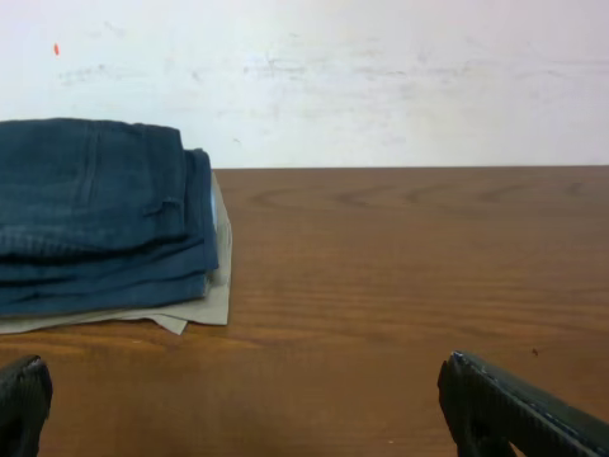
How far to the left or right of where the gripper is pointing is the navy fabric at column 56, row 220 (inches)? A rough figure will do. Tell me briefly.
Best guess: 6 in to the left.
After a 10 in push forward along its pointing axis, is the end effector still shy of the navy fabric? Write 1 for yes and 0 for no.
0
